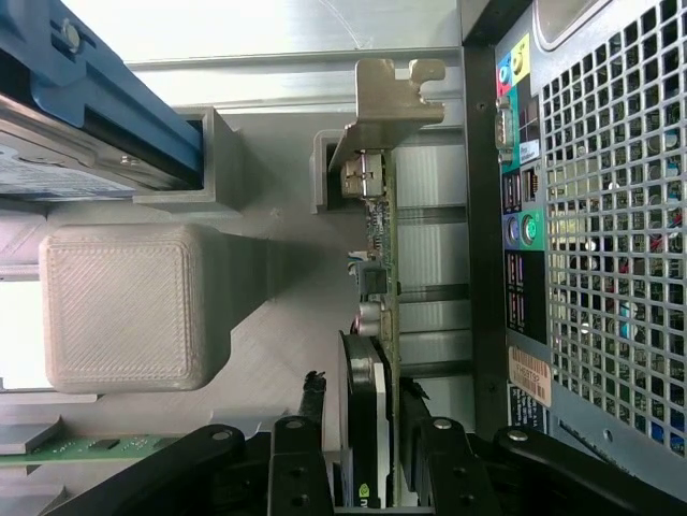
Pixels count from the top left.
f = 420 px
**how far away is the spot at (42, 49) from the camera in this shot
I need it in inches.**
2.9

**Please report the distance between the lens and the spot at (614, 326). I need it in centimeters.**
12.4

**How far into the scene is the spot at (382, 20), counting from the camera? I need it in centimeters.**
21.0

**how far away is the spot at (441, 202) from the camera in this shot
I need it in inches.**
8.4

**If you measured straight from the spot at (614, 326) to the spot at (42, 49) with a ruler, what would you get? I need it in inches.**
6.1

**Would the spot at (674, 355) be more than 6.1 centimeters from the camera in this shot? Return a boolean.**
True

